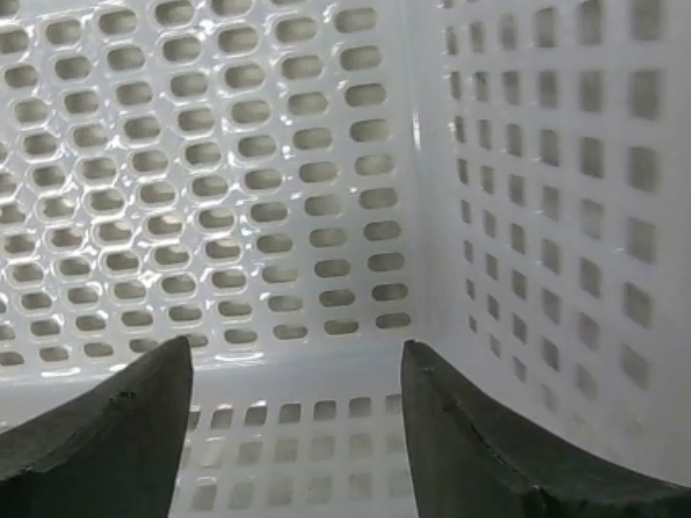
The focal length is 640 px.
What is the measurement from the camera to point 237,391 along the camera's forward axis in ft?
0.691

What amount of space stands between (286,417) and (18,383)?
9.4 cm

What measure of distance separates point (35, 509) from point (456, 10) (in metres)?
0.145

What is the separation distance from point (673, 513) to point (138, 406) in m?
0.084

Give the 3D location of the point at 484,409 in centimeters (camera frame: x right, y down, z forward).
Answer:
(2.2, 2.4, 10.1)

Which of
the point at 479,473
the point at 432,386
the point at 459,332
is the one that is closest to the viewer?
the point at 479,473

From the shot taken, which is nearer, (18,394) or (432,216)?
(432,216)

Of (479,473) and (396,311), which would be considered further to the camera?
(396,311)

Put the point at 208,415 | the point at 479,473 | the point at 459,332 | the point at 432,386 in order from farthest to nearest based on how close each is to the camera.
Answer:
the point at 208,415 > the point at 459,332 > the point at 432,386 > the point at 479,473

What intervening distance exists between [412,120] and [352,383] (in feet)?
0.278

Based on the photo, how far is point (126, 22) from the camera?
17.6 cm

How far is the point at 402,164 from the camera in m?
0.184

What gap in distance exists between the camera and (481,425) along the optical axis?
0.094 meters

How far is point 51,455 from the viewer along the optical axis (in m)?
0.079

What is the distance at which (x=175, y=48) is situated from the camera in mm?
178

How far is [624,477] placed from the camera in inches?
2.89

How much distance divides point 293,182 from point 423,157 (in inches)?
1.50

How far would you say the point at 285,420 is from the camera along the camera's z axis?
21.2cm

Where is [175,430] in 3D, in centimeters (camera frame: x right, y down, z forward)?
(-3.5, 3.6, 13.1)

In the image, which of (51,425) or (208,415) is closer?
(51,425)

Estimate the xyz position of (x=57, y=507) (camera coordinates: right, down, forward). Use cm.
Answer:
(-3.4, 2.9, 7.3)

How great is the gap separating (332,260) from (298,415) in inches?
2.18

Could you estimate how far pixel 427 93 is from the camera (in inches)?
6.95
